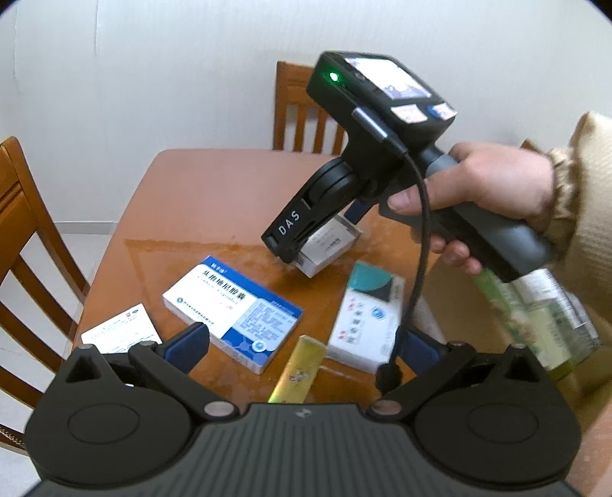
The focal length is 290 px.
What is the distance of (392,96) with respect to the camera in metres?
0.139

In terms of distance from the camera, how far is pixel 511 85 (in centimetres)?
92.2

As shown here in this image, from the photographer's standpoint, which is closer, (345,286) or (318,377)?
(318,377)

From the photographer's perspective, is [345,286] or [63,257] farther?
[63,257]

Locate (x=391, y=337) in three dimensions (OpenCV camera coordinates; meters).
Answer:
(0.082, 0.074, 0.250)

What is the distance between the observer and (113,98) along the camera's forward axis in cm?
81.2

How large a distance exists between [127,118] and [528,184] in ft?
4.108

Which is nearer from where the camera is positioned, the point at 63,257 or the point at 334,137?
the point at 63,257

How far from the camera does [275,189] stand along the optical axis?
0.440m

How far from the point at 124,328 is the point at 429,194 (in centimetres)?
25.5

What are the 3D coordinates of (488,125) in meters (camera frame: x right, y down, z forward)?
(0.925, -0.660, 1.090)

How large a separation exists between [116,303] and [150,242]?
0.096m

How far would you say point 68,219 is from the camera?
46.14 inches

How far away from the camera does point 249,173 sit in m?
0.464

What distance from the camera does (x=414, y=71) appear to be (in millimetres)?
910

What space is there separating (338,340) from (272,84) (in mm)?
991

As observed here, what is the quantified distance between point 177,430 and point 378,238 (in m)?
0.377

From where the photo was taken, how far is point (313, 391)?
22.6 centimetres

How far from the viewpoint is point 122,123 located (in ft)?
2.953

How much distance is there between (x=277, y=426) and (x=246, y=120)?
44.38 inches

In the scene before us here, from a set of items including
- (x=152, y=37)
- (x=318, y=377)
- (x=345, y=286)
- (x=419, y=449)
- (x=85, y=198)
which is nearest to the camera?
(x=419, y=449)

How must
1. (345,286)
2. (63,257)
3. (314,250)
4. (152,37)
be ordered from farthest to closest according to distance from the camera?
1. (152,37)
2. (63,257)
3. (345,286)
4. (314,250)

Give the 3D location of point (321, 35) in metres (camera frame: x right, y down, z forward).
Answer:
(0.063, -0.796, 0.793)
